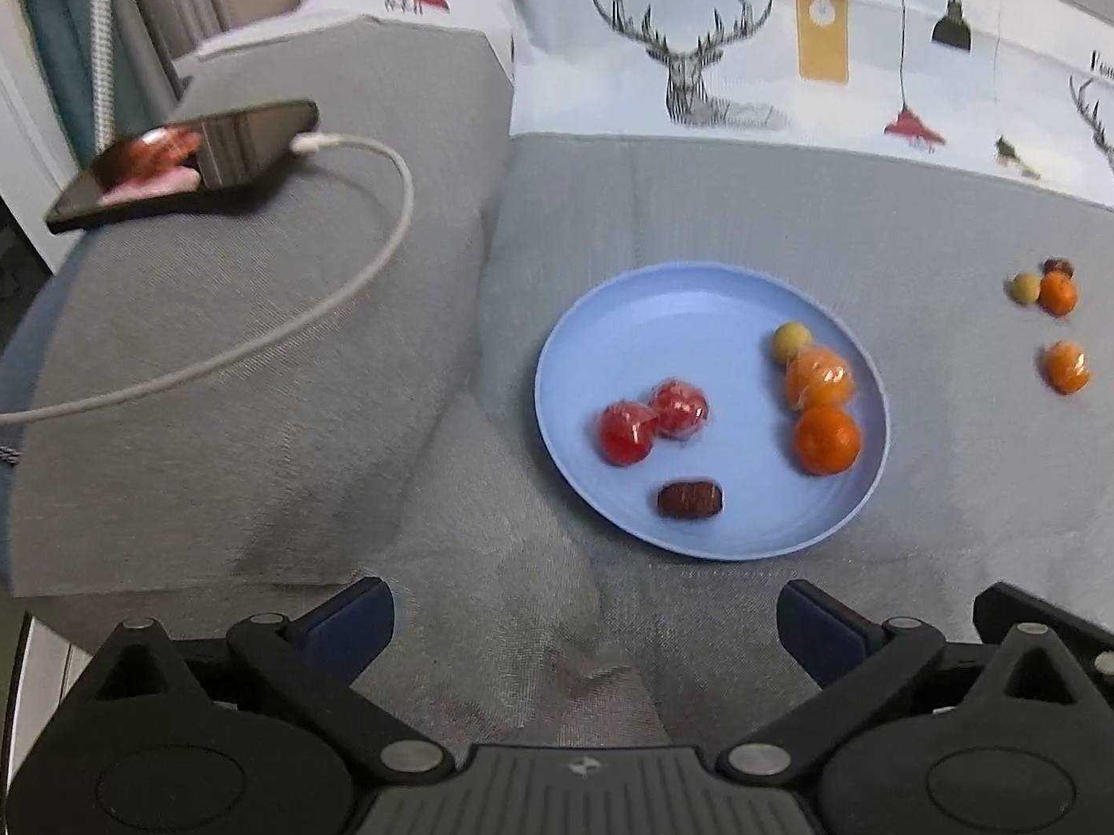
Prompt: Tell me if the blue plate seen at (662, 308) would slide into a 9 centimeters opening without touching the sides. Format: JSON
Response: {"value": false}

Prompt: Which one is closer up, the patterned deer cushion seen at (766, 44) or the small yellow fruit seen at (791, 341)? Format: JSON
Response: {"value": "small yellow fruit"}

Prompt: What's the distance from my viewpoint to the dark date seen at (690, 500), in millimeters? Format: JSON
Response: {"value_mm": 289}

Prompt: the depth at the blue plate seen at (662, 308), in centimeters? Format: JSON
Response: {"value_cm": 36.6}

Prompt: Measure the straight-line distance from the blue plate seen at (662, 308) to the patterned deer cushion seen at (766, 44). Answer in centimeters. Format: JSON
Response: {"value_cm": 39.9}

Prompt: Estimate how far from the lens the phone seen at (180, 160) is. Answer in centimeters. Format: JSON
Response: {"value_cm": 21.3}

